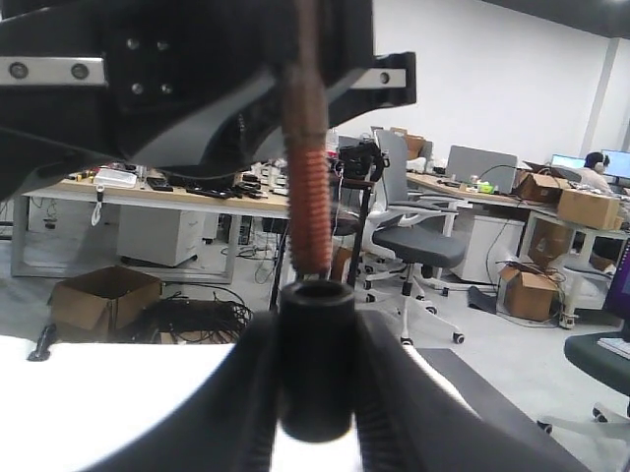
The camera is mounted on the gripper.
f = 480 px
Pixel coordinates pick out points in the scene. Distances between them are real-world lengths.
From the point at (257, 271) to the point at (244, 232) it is 0.44 metres.
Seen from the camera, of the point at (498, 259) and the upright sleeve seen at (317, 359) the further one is the point at (498, 259).
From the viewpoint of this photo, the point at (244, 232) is 3.50 metres away.
